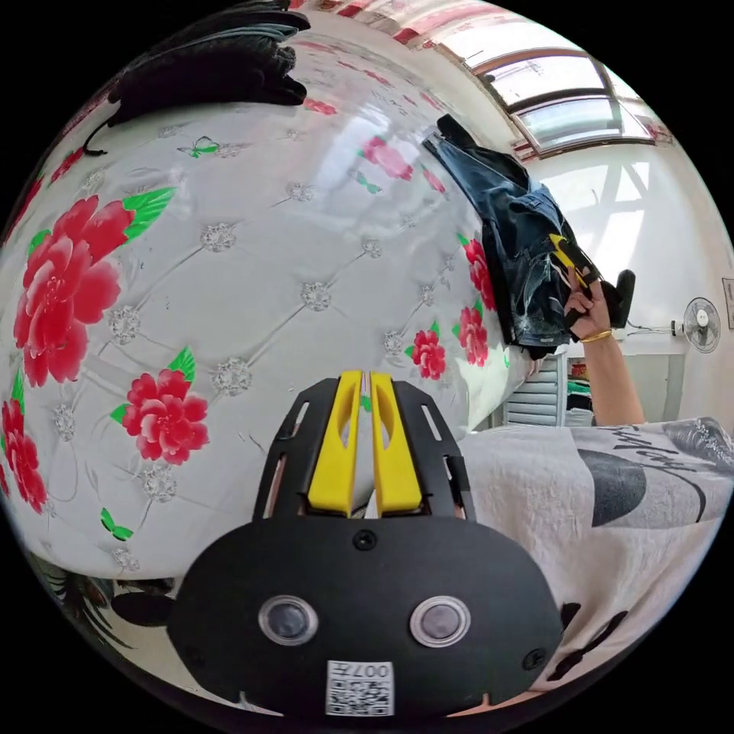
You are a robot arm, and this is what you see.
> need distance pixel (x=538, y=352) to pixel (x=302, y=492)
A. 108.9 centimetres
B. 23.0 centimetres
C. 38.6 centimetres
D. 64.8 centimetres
A.
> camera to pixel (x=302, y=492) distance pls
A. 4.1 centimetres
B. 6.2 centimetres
B.
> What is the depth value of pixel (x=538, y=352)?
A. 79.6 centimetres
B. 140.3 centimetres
A.
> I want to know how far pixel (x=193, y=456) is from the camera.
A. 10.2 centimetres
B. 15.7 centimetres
B.
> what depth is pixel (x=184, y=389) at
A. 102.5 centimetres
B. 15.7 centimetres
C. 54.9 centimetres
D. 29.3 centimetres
B.
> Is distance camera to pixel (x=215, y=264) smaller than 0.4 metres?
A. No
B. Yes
B.
